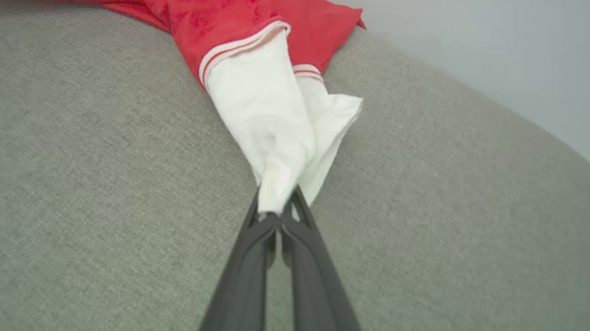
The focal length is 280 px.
**Of the spot at pixel <529, 94> and the spot at pixel <150, 299>, which has the smaller depth?
Options: the spot at pixel <529, 94> | the spot at pixel <150, 299>**
the spot at pixel <150, 299>

**the spot at pixel <526, 126> or the spot at pixel <193, 9> nearer to camera
Options: the spot at pixel <526, 126> | the spot at pixel <193, 9>**
the spot at pixel <193, 9>

**Distance of the spot at pixel <14, 300> from the lens?
Options: 0.072 metres | 0.119 metres**
0.119 metres

**What depth does the camera see the spot at pixel <225, 82> at?
Options: 0.072 metres | 0.150 metres**
0.150 metres

**How long would a straight line from the spot at pixel <529, 94> to the spot at pixel <526, 126> be?
Options: 0.354 metres | 0.184 metres | 1.315 metres | 0.682 metres**
0.184 metres

**What's the distance between the spot at pixel <14, 300> and the spot at pixel <225, 82>?
Options: 0.157 metres | 0.057 metres | 0.034 metres | 0.095 metres**
0.157 metres

**Give an estimate of the distance between the spot at pixel <26, 81> and the spot at pixel <150, 299>.
Options: 0.175 metres | 0.278 metres**
0.175 metres

**How far is the spot at pixel <26, 81> from me, looking through this camera?
Options: 0.171 metres | 0.263 metres**
0.171 metres

